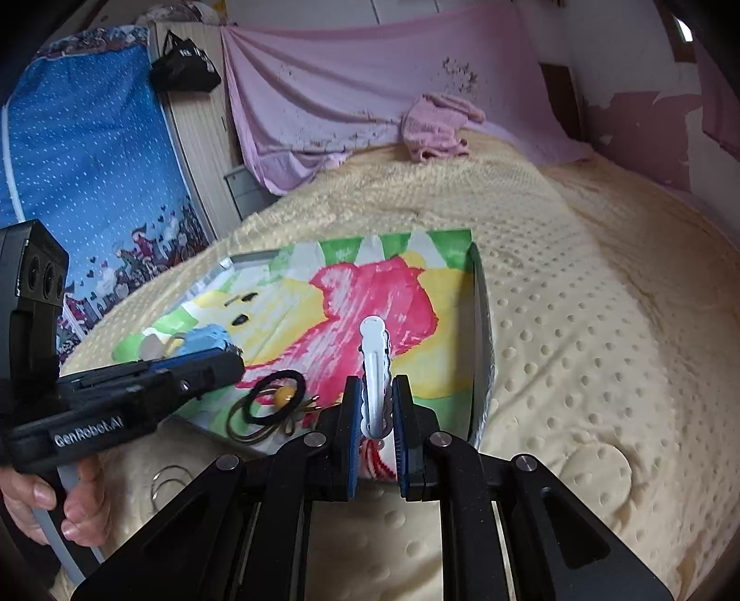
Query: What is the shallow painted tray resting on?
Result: It is resting on the bed's cream, dotted cover.
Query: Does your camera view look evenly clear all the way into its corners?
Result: No, the corners are darkened by a black, rounded border.
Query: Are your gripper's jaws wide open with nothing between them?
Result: No, a white object is between them.
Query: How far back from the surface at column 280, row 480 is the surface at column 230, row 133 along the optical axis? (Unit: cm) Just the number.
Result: 113.2
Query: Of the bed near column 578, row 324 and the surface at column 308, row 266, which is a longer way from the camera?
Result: surface at column 308, row 266
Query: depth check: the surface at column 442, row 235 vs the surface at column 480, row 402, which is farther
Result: surface at column 442, row 235
